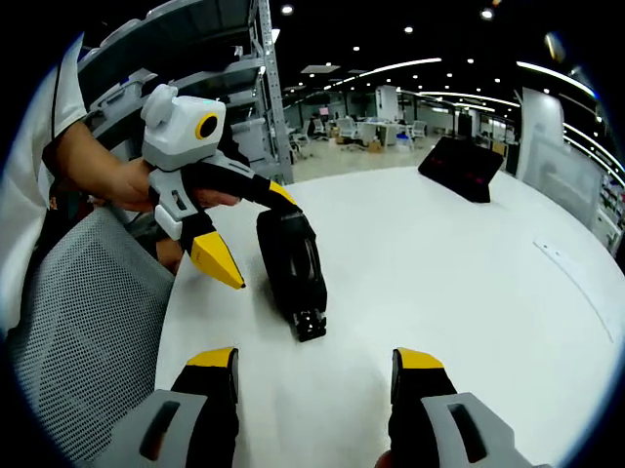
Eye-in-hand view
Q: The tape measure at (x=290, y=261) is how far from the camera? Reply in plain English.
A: In camera coordinates, the tape measure at (x=290, y=261) has a depth of 16.9 cm.
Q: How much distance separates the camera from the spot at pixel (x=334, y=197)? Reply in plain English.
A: The spot at pixel (x=334, y=197) is at a depth of 41.2 cm.
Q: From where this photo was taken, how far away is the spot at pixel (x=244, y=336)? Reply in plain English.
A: The estimated depth of the spot at pixel (x=244, y=336) from the camera is 17.5 cm.
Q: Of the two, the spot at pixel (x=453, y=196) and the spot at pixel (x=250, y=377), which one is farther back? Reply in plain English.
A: In terms of distance to the camera, between the spot at pixel (x=453, y=196) and the spot at pixel (x=250, y=377) the larger belongs to the spot at pixel (x=453, y=196).
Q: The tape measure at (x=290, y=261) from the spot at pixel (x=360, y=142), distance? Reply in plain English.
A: Measured in 3D, the distance from the tape measure at (x=290, y=261) to the spot at pixel (x=360, y=142) is 489.5 cm.
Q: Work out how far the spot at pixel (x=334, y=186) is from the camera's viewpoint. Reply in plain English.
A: The distance from the camera to the spot at pixel (x=334, y=186) is 46.4 cm.
